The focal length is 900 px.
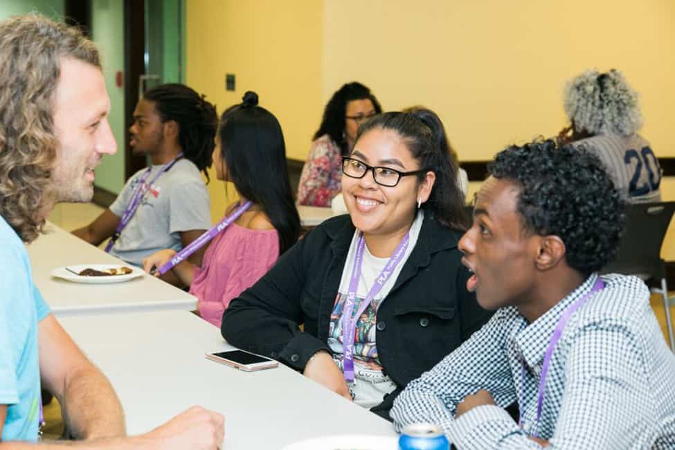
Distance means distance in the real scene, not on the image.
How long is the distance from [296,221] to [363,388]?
111 centimetres

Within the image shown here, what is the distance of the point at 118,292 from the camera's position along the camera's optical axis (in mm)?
2791

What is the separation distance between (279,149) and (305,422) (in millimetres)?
1732

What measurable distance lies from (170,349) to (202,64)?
620cm

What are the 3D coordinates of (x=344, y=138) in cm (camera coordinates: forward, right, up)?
(529, 4, 51)

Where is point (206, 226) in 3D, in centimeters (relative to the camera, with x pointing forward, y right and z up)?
(392, -57, 0)

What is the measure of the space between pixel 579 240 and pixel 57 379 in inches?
39.3

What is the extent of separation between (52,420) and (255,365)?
2.11 metres

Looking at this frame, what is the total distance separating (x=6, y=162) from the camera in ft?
4.14

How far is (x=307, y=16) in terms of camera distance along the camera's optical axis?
228 inches

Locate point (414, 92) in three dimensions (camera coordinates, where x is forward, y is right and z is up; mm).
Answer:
(5770, 495, 854)

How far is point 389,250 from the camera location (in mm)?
2320

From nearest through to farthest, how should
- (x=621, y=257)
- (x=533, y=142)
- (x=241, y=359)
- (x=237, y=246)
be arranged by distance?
(x=533, y=142) → (x=241, y=359) → (x=237, y=246) → (x=621, y=257)

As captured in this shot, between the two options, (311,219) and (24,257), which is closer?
(24,257)

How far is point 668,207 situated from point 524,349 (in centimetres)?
279

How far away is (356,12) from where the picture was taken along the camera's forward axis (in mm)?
5562

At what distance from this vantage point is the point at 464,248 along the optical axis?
5.34ft

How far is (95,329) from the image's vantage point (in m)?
2.36

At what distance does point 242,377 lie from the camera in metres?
1.93

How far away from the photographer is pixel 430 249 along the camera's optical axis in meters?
2.23

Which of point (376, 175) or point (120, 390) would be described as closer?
point (120, 390)

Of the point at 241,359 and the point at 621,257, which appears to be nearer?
the point at 241,359

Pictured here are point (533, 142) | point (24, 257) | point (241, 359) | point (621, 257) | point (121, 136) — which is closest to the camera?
point (24, 257)
